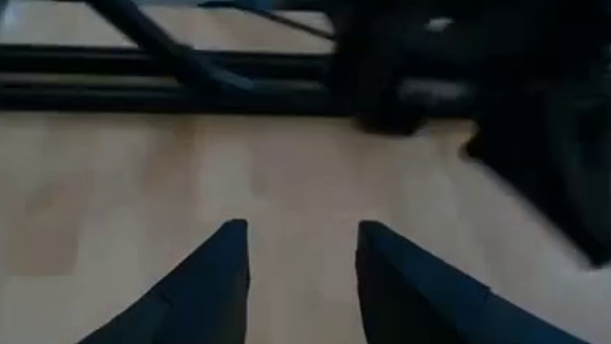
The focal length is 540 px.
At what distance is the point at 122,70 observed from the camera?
486 millimetres

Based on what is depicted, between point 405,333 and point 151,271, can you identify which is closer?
point 405,333

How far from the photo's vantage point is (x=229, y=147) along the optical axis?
46.0 centimetres

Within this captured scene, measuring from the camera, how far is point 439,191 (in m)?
0.47

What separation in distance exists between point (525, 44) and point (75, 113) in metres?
0.36

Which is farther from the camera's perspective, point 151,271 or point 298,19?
point 298,19

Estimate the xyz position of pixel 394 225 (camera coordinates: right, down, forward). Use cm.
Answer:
(6.8, 4.1, 43.5)

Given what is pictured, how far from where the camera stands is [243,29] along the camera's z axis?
0.58 m

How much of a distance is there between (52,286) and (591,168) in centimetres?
31.4

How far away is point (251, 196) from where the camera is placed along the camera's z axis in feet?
1.40

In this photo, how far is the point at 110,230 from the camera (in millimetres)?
380

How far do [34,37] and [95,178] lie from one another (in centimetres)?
20.2

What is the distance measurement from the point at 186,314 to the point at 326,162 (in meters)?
0.40

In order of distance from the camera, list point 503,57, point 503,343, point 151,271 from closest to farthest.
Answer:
point 503,343, point 503,57, point 151,271

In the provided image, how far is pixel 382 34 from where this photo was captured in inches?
9.59

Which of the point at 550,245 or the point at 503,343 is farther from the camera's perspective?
the point at 550,245

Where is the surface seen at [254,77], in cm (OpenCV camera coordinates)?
(-4.9, -8.9, 50.4)

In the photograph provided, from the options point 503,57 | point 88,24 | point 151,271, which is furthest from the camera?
point 88,24

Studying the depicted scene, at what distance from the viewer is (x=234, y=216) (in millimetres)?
410

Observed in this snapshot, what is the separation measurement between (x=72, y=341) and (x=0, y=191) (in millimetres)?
139

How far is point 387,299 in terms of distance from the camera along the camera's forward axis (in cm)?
8.7

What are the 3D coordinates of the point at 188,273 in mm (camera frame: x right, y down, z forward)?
(-17, 15, 78)

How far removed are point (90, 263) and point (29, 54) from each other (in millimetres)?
227
